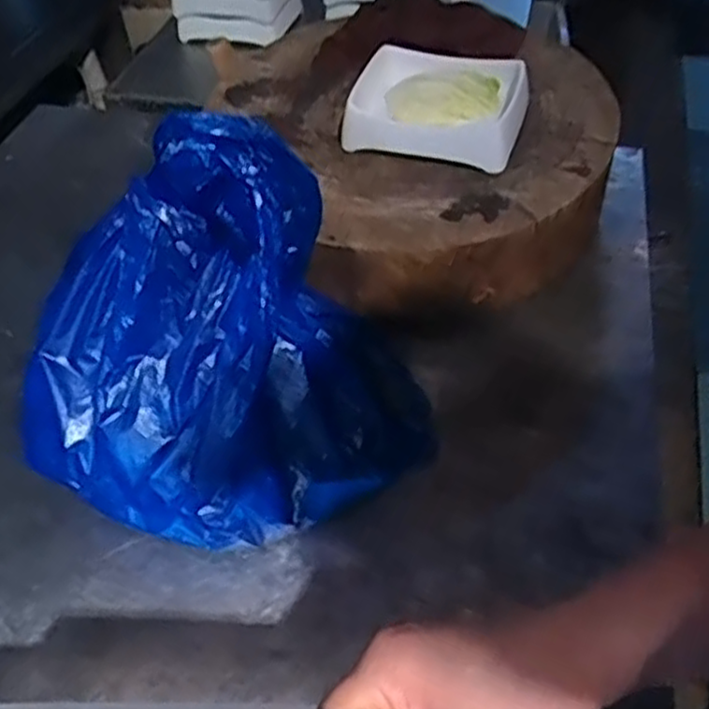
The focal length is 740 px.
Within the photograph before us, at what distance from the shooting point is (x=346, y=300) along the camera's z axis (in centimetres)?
64.9

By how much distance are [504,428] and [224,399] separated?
24.3 centimetres

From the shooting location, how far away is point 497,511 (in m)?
0.569

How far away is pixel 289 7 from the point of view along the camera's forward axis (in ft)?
3.382

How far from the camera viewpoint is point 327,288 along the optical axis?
64.7 cm

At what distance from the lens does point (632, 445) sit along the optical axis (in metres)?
0.593

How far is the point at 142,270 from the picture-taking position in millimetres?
485

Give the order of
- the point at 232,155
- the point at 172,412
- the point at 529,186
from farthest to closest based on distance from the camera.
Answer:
the point at 529,186 → the point at 172,412 → the point at 232,155

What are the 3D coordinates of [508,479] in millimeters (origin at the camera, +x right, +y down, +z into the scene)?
(121, 98, 584)

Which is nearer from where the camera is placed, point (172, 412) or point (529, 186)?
point (172, 412)

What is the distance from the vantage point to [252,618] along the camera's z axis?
0.526 metres

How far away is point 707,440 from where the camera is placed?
4.445ft

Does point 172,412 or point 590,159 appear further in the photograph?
point 590,159

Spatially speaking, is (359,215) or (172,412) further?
(359,215)

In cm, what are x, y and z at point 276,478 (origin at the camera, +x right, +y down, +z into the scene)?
(-5.6, 8.9, 53.4)

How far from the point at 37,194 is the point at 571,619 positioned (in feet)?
2.478

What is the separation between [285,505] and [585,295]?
1.135 feet

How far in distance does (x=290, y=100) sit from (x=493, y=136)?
220 mm

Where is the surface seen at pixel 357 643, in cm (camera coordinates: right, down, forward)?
(0.2, 20.0, 51.6)

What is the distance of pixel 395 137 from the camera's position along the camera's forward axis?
659 millimetres

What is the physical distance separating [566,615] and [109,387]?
0.329m

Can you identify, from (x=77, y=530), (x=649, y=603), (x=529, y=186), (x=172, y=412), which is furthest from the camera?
(x=529, y=186)

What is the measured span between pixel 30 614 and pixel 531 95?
0.618 meters
